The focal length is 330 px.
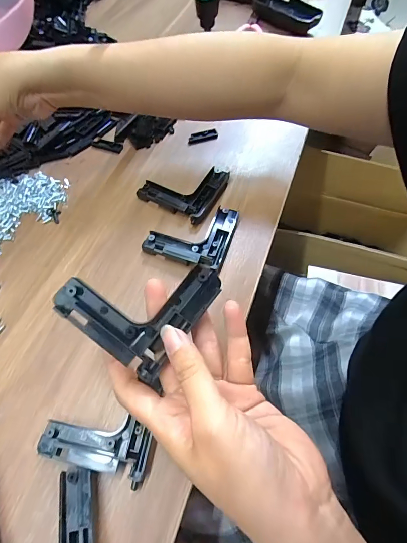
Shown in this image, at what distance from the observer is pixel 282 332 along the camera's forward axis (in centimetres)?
48.1

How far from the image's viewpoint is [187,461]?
0.537ft

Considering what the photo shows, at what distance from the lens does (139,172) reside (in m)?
0.354

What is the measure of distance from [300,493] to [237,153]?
0.321 meters

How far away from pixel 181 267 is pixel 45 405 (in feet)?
0.497

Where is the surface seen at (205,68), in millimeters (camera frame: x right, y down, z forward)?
(1, -171, 269)

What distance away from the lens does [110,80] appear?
0.265 meters

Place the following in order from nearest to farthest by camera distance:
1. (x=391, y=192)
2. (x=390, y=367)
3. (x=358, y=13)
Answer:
(x=390, y=367) → (x=391, y=192) → (x=358, y=13)

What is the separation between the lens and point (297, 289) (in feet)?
1.721

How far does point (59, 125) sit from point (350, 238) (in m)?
0.829

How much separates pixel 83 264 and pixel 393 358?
0.867 ft

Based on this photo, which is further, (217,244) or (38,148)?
(38,148)

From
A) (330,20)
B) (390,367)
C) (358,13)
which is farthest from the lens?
(358,13)

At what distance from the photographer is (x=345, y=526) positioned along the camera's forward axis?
0.166m

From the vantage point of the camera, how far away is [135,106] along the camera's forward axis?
291mm

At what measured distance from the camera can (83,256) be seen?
0.303 meters

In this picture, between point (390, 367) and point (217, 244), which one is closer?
point (390, 367)

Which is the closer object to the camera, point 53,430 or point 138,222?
point 53,430

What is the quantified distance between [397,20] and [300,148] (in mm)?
1204

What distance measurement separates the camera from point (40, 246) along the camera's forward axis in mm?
305

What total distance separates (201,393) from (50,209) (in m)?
0.250

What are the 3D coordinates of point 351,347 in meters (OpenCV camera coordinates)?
(0.167, 0.085, 0.393)

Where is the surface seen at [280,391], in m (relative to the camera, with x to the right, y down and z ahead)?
(0.094, 0.148, 0.424)
